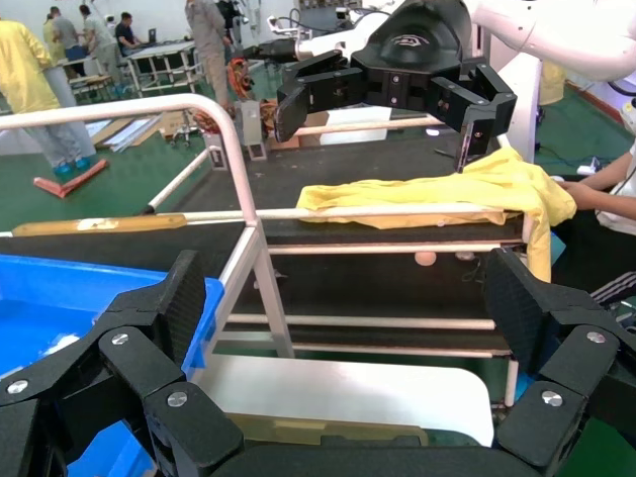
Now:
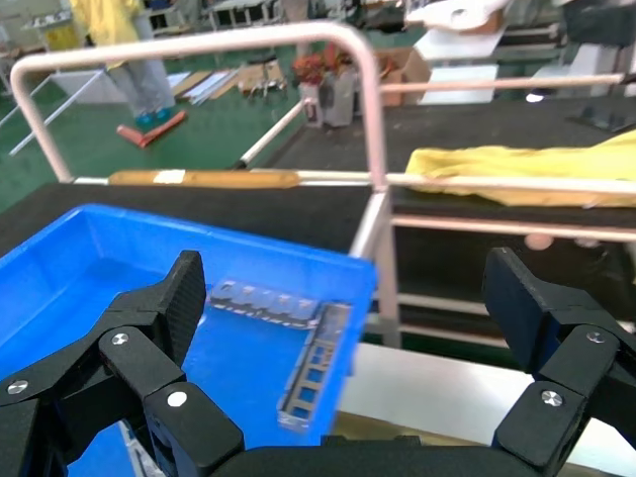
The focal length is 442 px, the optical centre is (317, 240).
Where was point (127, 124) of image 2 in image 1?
[45, 175]
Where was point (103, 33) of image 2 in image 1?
[14, 86]
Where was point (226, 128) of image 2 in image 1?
[149, 173]
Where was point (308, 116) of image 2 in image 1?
[215, 161]
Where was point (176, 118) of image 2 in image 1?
[97, 167]
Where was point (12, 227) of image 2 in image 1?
out of view
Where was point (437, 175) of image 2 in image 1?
[319, 207]
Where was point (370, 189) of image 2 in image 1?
[244, 224]
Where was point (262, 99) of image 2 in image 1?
[184, 144]
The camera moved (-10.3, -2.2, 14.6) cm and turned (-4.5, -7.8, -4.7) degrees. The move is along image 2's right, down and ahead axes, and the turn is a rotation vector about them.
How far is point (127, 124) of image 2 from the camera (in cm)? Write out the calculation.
Same point in image 1: (45, 175)
Lens distortion: small
Without the rotation = (45, 175) rotated by (4.5, 7.8, 4.7) degrees = (126, 126)
Shift in y = 126 - 124 = 2 px, too small to triangulate
Depth by eye ≈ 463.2 cm
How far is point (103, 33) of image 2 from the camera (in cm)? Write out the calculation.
Same point in image 1: (14, 86)
Lens distortion: small
Without the rotation = (14, 86) rotated by (4.5, 7.8, 4.7) degrees = (101, 38)
Shift in y = 38 - 33 = 5 px, too small to triangulate
Depth by eye ≈ 375.4 cm
